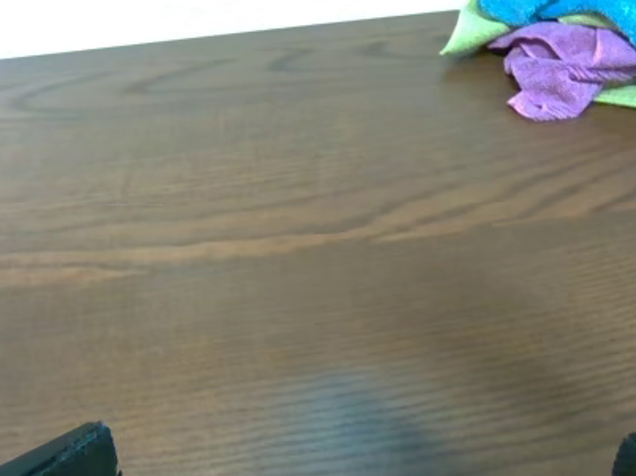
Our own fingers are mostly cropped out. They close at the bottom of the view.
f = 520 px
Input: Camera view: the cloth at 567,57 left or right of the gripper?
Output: right
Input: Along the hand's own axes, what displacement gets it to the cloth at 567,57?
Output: 159 millimeters right, 66 millimeters up, 367 millimeters forward
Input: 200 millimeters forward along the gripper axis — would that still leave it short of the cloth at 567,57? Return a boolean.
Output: true
